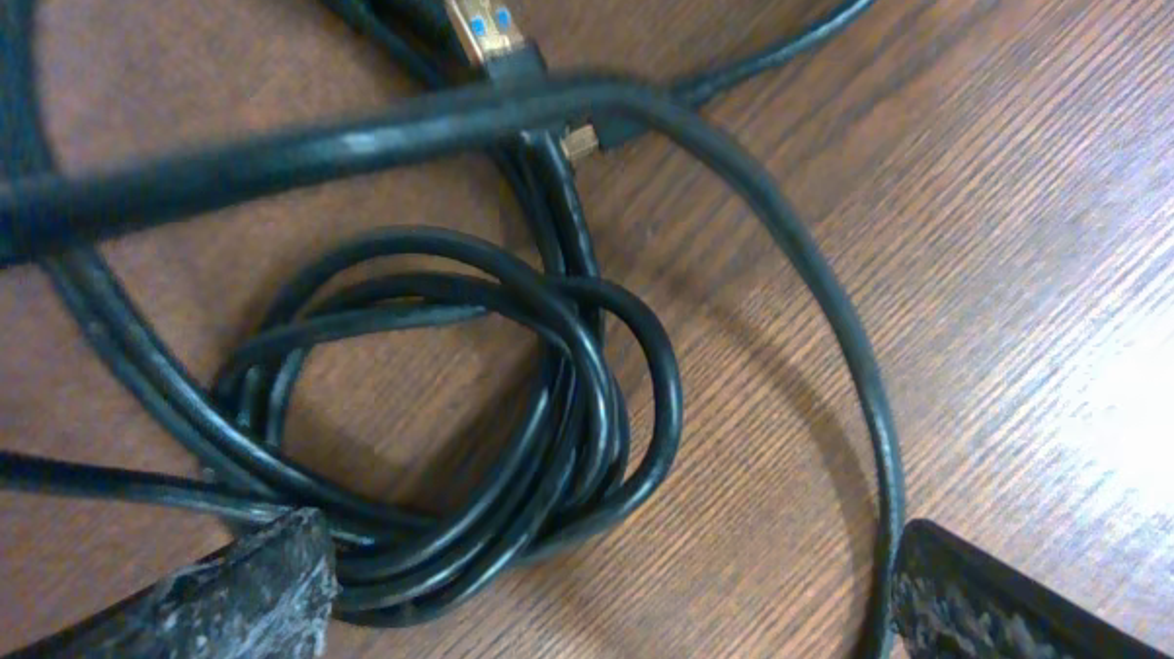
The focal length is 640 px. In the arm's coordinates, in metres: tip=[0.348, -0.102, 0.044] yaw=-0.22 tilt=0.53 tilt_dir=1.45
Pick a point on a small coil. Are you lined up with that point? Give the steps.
Small coil: pixel (469, 431)
Spot straight below the gripper: (631, 495)
Error right in the picture ≈ -0.039 m
Error up in the picture ≈ 0.012 m
Picture right, in the arm's axes = (cos(yaw), sin(yaw)) = (cos(-0.22), sin(-0.22)) = (0.976, -0.218)
Picture up, in the arm's axes = (-sin(yaw), cos(yaw)) = (0.218, 0.976)
Move = error right × picture right + error up × picture up = -0.039 × (0.976, -0.218) + 0.012 × (0.218, 0.976) = (-0.035, 0.020) m
Target = tip + move = (0.348, -0.102) + (-0.035, 0.020) = (0.313, -0.082) m
Distance to move = √((-0.035)² + 0.020²) = 0.040 m
Lined up (within 0.02 m)? 0.040 ≥ 0.02, so no
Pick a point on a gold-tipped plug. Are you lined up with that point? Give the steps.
Gold-tipped plug: pixel (484, 24)
Spot straight below the gripper: (631, 495)
Error right in the picture ≈ -0.033 m
Error up in the picture ≈ 0.103 m
Picture right, in the arm's axes = (cos(yaw), sin(yaw)) = (cos(-0.22), sin(-0.22)) = (0.976, -0.218)
Picture up, in the arm's axes = (-sin(yaw), cos(yaw)) = (0.218, 0.976)
Move = error right × picture right + error up × picture up = -0.033 × (0.976, -0.218) + 0.103 × (0.218, 0.976) = (-0.010, 0.108) m
Target = tip + move = (0.348, -0.102) + (-0.010, 0.108) = (0.338, 0.006) m
Distance to move = √((-0.010)² + 0.108²) = 0.108 m
Lined up (within 0.02 m)? 0.108 ≥ 0.02, so no
